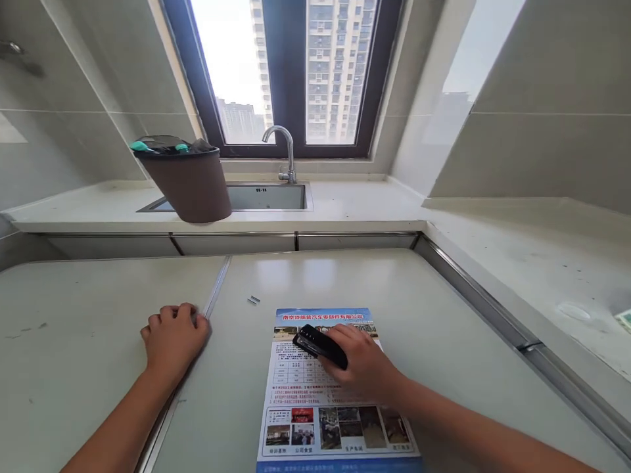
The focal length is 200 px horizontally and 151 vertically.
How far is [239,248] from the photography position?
2.314ft

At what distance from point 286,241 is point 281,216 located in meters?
0.117

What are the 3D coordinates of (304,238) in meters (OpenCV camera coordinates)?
(-0.040, 0.009, 0.717)

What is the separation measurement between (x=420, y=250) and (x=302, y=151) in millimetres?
845

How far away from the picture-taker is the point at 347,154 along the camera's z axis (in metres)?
1.072

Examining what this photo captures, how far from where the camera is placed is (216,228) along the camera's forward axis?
63.7cm

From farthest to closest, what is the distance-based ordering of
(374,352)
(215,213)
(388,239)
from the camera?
(388,239) > (215,213) > (374,352)

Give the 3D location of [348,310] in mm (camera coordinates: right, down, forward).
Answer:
(74, 224, 465)

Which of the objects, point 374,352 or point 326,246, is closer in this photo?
point 374,352

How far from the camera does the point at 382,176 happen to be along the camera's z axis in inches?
42.46

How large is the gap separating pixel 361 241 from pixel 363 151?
696mm

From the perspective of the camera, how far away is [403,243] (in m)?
0.756

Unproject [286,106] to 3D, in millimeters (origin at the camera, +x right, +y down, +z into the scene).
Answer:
(-133, -793, 938)

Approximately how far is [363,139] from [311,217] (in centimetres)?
69.1

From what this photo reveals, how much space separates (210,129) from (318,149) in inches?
21.37

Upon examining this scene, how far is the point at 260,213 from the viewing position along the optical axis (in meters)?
0.678

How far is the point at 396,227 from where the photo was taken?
0.686m

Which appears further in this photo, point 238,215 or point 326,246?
point 326,246

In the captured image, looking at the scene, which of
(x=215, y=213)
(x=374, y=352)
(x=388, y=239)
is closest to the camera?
(x=374, y=352)

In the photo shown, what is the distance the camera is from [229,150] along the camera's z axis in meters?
1.018

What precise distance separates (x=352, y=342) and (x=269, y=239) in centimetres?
47.9

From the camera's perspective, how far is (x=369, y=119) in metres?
0.969

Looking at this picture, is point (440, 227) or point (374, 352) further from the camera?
point (440, 227)
